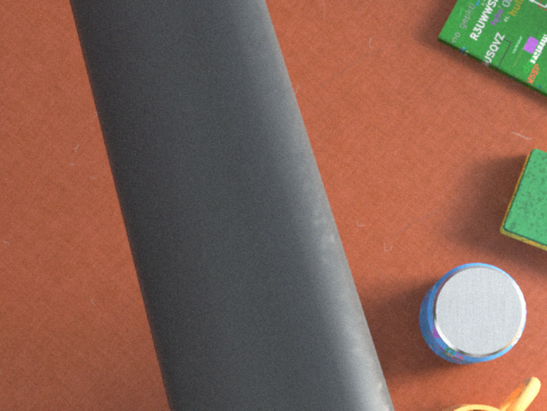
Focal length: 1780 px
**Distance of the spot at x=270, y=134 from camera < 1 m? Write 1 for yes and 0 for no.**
1

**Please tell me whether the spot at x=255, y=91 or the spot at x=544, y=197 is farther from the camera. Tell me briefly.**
Farther: the spot at x=544, y=197

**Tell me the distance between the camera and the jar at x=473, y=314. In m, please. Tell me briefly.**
Roughly 1.23 m from the viewpoint.

